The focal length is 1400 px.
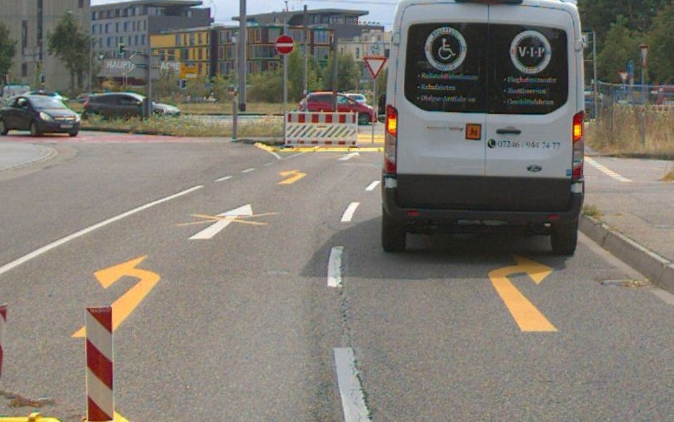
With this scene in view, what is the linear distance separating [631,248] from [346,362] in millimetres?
6231

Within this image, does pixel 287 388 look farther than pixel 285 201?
No

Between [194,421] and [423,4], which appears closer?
[194,421]

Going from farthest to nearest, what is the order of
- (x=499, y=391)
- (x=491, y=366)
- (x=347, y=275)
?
(x=347, y=275), (x=491, y=366), (x=499, y=391)

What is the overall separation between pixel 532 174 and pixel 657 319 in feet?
10.3

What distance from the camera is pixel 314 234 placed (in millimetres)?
15963

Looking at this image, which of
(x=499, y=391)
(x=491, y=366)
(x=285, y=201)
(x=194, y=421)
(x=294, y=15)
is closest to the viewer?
(x=194, y=421)

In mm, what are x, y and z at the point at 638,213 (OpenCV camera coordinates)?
(3680, 44, 16929)

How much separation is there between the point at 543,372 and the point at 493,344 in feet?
3.09

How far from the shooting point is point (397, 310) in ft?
34.7

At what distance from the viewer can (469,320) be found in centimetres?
999

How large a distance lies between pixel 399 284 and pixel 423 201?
1.36m

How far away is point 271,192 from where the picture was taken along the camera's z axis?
2256 centimetres

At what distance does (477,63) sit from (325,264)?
2.27 meters

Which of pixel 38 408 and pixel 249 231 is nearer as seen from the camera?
pixel 38 408

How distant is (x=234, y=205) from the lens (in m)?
19.9

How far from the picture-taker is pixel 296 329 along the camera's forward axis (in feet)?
31.8

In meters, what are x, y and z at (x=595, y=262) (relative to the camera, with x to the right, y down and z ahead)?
(2.49, 0.48, 13.49)

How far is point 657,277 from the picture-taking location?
12448mm

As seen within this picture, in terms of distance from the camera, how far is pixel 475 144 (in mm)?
12945

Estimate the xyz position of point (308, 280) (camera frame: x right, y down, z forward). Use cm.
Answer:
(-23, 56, 1211)

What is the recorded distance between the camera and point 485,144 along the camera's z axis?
1294cm

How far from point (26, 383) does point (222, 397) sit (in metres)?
1.19
